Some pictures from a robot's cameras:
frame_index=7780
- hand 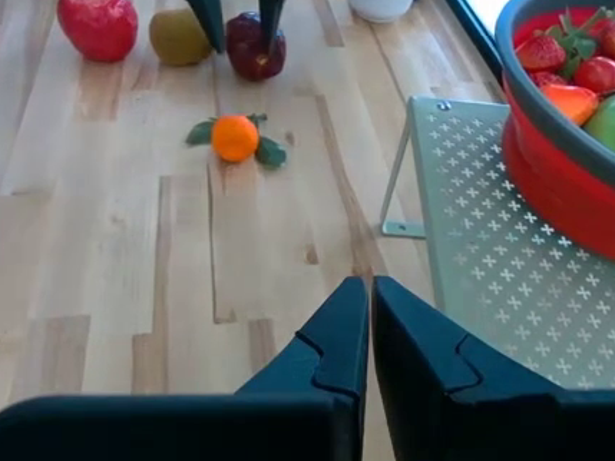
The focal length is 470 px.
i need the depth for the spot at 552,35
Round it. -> Depth: 26cm.
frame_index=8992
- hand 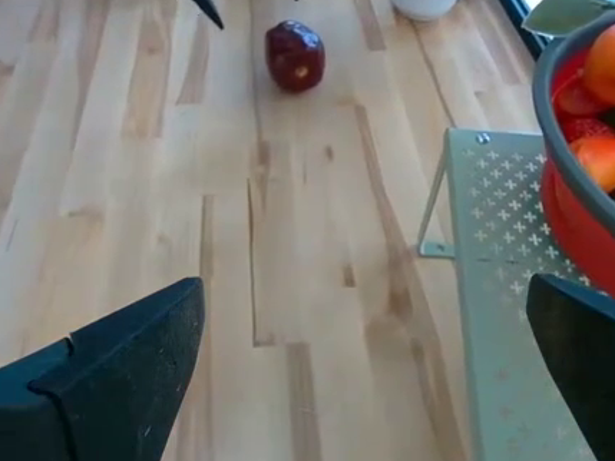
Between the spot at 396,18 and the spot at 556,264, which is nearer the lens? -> The closer one is the spot at 556,264.
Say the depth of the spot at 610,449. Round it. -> It's about 8cm away.
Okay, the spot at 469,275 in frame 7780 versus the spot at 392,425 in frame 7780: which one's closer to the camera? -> The spot at 392,425 in frame 7780 sits closer.
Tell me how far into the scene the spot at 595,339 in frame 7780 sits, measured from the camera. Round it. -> Approximately 21cm.
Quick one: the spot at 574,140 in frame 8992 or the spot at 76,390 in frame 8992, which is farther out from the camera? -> The spot at 574,140 in frame 8992, I'd say.
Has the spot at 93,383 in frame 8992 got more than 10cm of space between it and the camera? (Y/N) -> N
